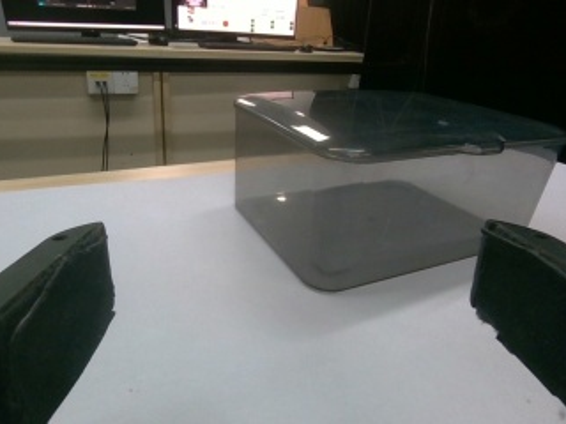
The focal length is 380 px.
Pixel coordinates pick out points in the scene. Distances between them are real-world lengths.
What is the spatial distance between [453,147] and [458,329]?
4.45 inches

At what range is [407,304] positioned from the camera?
0.852 feet

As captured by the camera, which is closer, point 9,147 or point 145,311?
point 145,311

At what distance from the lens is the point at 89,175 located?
46.0cm

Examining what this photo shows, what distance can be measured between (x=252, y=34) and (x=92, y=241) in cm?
190.8

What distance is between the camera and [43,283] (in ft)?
0.210

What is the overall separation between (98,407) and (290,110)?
228 mm

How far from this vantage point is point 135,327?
0.697 feet

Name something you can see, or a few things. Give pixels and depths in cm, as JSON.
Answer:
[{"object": "wall socket", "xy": [112, 82], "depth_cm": 127.9}]

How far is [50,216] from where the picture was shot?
31.6 centimetres

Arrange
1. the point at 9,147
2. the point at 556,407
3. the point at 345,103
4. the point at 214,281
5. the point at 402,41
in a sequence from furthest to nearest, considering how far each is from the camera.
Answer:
the point at 402,41 > the point at 9,147 > the point at 345,103 > the point at 214,281 > the point at 556,407

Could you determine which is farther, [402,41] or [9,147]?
[402,41]

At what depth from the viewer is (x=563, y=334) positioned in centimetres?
7.3

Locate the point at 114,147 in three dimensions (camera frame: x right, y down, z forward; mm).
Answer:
(-635, -243, 1391)

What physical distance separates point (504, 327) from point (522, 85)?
1.501 metres

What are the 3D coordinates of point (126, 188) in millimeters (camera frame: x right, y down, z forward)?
(-161, -25, 381)

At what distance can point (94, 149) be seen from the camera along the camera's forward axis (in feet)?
4.436

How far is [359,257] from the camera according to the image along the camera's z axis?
25.8cm
